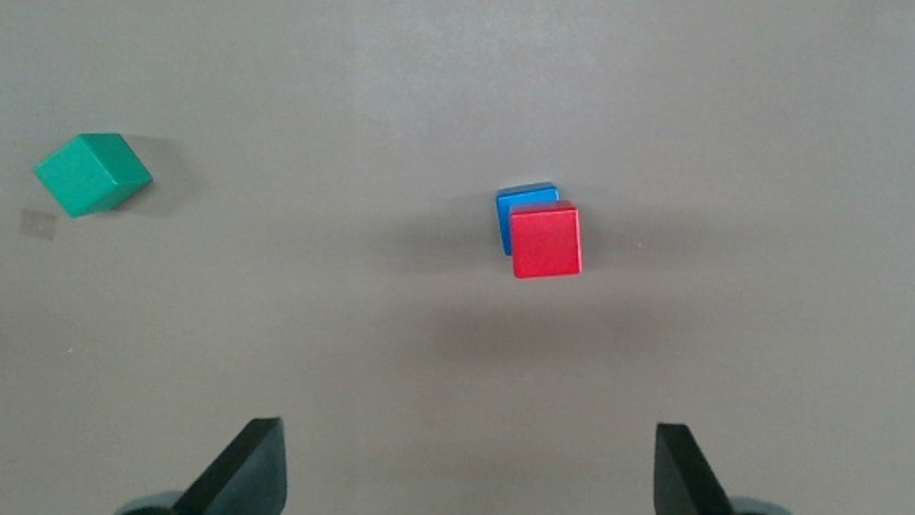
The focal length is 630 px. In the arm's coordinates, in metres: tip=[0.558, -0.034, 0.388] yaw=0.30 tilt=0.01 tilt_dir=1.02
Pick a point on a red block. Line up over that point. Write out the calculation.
Red block: at (547, 237)
Spot straight below the gripper: (495, 227)
Offset right in the image ≈ 0.039 m
Offset up in the image ≈ 0.007 m
Image right, in the arm's axes = (cos(yaw), sin(yaw)) = (cos(0.30), sin(0.30)) = (0.955, 0.296)
Image up, in the arm's axes = (-sin(yaw), cos(yaw)) = (-0.296, 0.955)
Move = offset right × image right + offset up × image up = 0.039 × (0.955, 0.296) + 0.007 × (-0.296, 0.955) = (0.035, 0.018) m
Goal = tip + move = (0.558, -0.034) + (0.035, 0.018) = (0.593, -0.016) m
Distance to move = √(0.035² + 0.018²) = 0.039 m
Already lined up (within 0.02 m)? 0.039 ≥ 0.02, so no
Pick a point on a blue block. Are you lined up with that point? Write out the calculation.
Blue block: at (529, 194)
Spot straight below the gripper: (495, 227)
Offset right in the image ≈ 0.029 m
Offset up in the image ≈ 0.032 m
Image right, in the arm's axes = (cos(yaw), sin(yaw)) = (cos(0.30), sin(0.30)) = (0.955, 0.296)
Image up, in the arm's axes = (-sin(yaw), cos(yaw)) = (-0.296, 0.955)
Move = offset right × image right + offset up × image up = 0.029 × (0.955, 0.296) + 0.032 × (-0.296, 0.955) = (0.018, 0.039) m
Goal = tip + move = (0.558, -0.034) + (0.018, 0.039) = (0.576, 0.005) m
Distance to move = √(0.018² + 0.039²) = 0.043 m
Lined up (within 0.02 m)? 0.043 ≥ 0.02, so no
